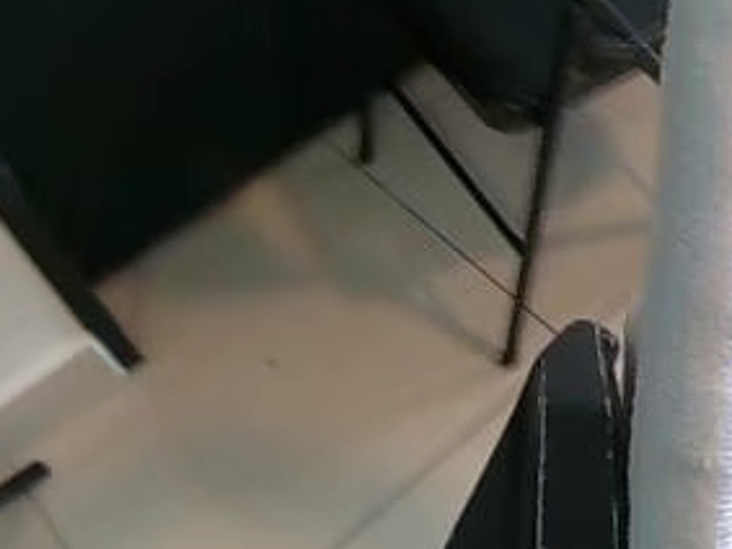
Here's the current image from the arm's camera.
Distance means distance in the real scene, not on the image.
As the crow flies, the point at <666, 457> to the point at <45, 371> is 122.9 cm.
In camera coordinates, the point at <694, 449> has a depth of 6.6 cm.
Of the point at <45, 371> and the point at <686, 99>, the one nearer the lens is the point at <686, 99>.
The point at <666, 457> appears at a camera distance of 6.7 cm.
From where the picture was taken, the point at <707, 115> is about 6.9 cm away.
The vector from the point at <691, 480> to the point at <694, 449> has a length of 0.2 cm.
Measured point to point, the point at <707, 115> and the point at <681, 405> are 2.0 cm apart.
